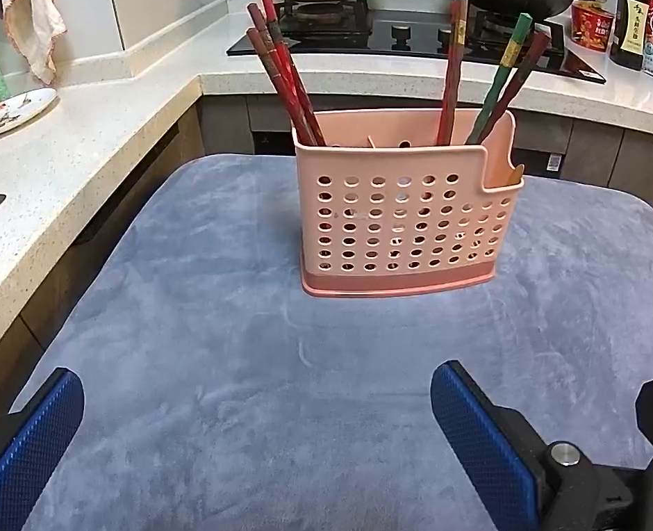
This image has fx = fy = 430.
What's the distance between point (333,143) and point (538,142), in cm? Just the number.
Answer:
53.8
How far is point (523,78) away from point (259,525), in cm? Just the number.
Answer:
33.6
Distance of point (168,386) from the lens, in cm? Just the number.
Answer:
30.7
What's the z-distance of point (192,418) from the camera, in cm? Just the number.
Answer:
29.0
